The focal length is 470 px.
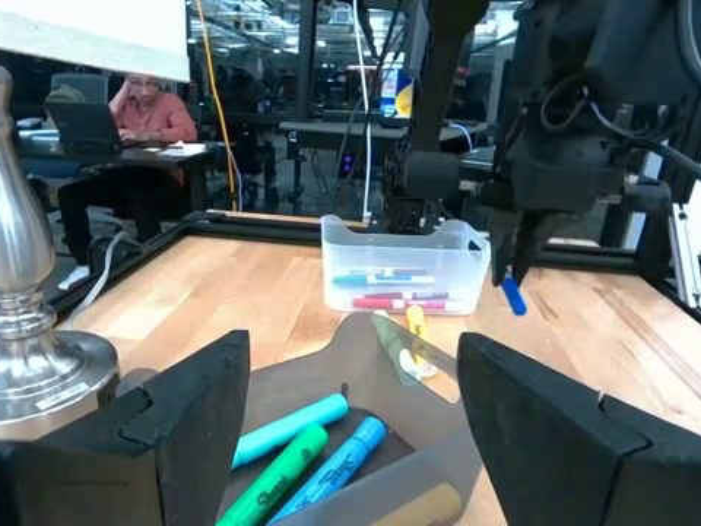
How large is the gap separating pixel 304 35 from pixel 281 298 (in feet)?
3.05

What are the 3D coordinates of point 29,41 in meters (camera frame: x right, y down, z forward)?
(-0.148, -0.102, 0.205)

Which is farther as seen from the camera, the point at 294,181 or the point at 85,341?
the point at 294,181

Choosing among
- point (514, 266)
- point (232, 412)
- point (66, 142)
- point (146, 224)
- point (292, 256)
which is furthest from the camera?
point (146, 224)

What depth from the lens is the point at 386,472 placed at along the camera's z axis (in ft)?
0.72

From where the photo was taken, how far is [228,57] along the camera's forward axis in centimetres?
327.0

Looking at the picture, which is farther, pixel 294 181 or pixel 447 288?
pixel 294 181

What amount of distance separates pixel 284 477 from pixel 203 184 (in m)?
2.07

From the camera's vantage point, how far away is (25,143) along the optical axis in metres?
1.99

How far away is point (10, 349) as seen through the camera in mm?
309

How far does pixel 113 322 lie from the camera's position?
0.47 metres

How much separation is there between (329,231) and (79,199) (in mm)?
2215

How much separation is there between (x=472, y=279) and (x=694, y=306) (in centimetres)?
29.9

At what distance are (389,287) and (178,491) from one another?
49.1cm

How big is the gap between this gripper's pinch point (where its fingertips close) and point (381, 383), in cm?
26.6

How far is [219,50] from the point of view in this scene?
10.634 ft

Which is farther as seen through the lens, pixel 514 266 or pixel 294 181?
pixel 294 181

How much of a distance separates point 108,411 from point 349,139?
3.855ft

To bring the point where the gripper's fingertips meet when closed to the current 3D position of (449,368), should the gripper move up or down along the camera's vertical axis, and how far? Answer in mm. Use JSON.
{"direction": "down", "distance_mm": 49}

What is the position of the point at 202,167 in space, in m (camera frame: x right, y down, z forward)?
(-0.694, -0.446, 2.157)

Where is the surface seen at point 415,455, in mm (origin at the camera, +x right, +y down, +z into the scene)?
(31, 93, 230)

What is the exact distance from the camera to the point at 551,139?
34.9 cm

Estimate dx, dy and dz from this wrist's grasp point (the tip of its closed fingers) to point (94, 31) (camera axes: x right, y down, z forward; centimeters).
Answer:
(-12.7, -13.5, 11.3)

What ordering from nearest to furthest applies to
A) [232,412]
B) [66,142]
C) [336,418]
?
1. [232,412]
2. [336,418]
3. [66,142]

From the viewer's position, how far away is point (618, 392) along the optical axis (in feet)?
1.43

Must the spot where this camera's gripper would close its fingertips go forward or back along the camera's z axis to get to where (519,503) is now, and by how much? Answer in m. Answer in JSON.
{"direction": "back", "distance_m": 0.027}

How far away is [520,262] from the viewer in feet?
1.34
